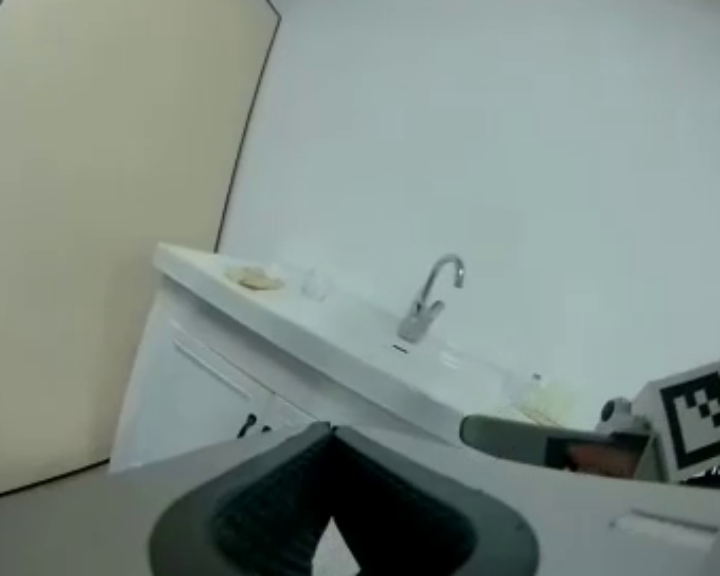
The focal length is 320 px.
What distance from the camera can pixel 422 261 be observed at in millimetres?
942

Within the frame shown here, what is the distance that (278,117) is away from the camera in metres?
1.075

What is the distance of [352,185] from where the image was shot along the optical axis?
100.0cm

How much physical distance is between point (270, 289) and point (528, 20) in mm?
1255

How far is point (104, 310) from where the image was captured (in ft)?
2.373

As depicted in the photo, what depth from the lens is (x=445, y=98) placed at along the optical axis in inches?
36.54

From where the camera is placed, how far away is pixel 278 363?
53.2cm

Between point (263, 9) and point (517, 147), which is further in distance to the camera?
point (263, 9)

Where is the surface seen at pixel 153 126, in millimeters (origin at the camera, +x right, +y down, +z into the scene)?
(-582, -463, 735)

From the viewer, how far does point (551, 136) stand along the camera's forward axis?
84.6cm

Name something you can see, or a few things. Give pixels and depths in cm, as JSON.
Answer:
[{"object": "door", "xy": [208, 394], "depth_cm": 57.3}]

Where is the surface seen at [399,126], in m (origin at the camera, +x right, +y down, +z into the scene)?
(0.134, -0.525, 0.965)

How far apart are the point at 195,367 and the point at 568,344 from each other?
95.2 cm

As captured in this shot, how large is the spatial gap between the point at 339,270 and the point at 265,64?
0.918m

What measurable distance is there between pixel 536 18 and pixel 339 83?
2.480ft

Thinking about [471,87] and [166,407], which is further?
[471,87]

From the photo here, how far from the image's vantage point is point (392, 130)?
3.183ft

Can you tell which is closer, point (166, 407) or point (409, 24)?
point (166, 407)
